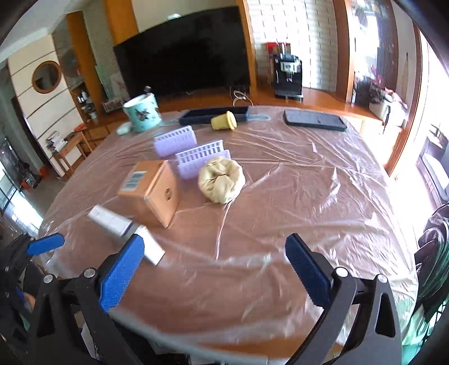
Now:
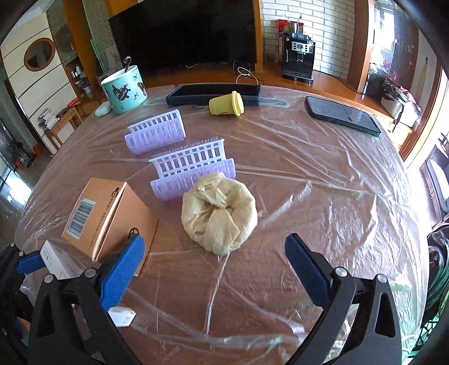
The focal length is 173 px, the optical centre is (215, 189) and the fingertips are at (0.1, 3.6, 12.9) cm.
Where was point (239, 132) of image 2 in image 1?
[233, 139]
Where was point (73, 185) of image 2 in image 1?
[107, 181]
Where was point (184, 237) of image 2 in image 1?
[199, 199]
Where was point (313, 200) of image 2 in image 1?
[284, 173]
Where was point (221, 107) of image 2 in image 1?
[220, 123]
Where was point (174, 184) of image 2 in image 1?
[192, 167]
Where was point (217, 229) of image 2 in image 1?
[220, 185]
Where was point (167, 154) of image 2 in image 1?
[186, 150]
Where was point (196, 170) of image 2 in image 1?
[206, 158]
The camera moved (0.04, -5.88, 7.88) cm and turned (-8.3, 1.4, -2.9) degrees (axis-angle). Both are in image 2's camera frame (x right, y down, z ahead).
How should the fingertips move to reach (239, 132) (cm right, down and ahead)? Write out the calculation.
In image 1: (233, 139)
Lens distortion: small
With the camera's turn undone = (233, 139) rotated by (8.3, -1.4, 2.9) degrees = (233, 112)
Shift in y = 112 - 132 = -20 px
Pixels from centre = 112 - 189 = -77 px
Depth = (focal length * move down - pixels from centre * move ahead) / shift = (173 * (-5.88) - (-77) * 7.88) / (-20) = (-1017.24 - (-606.76)) / (-20) = -410.48 / (-20) = 20.5 cm
Right of the camera ≈ 3.0 cm
Down from the camera ≈ -7.1 cm
Offset = (right, down, depth) - fingertips = (3.0, -7.1, 20.5) - (0.1, 3.6, 12.9) = (2.9, -10.7, 7.6) cm
Is that point where the fingertips would close? no
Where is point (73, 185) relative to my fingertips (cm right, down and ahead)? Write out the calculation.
In image 1: (107, 181)
Lens distortion: large, but it mostly cancels out here
With the camera's turn undone = (107, 181) rotated by (8.3, -1.4, 2.9) degrees = (100, 149)
Shift in y = 149 - 185 = -36 px
Pixels from centre = 149 - 189 = -40 px
Depth = (focal length * move down - pixels from centre * move ahead) / shift = (173 * (-5.88) - (-40) * 7.88) / (-36) = (-1017.24 - (-315.2)) / (-36) = -702.04 / (-36) = 19.5 cm
Right of the camera ≈ -21.4 cm
Down from the camera ≈ -0.5 cm
Offset = (right, down, depth) - fingertips = (-21.4, -0.5, 19.5) - (0.1, 3.6, 12.9) = (-21.5, -4.1, 6.6) cm
Is that point where the fingertips would close? no
